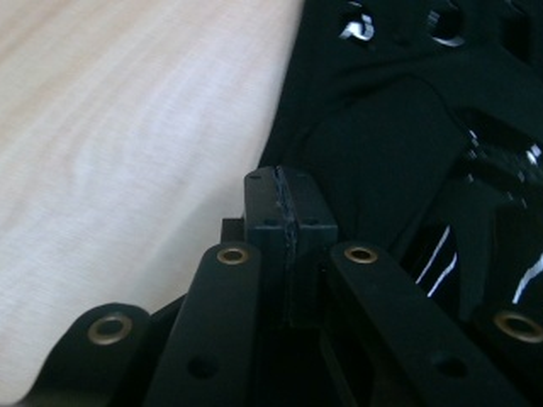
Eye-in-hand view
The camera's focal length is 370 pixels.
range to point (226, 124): 12.9 centimeters
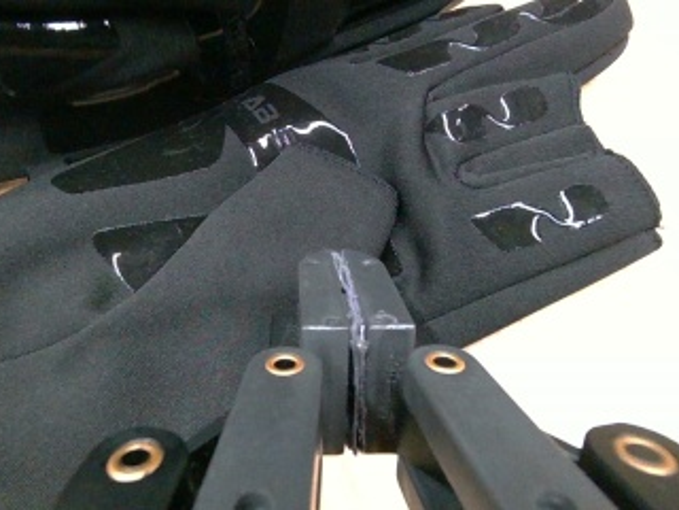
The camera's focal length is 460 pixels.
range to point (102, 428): 10.9 centimeters
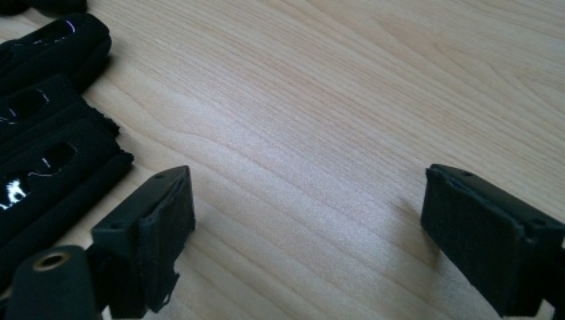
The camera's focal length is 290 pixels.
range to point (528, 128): 12.5 centimeters
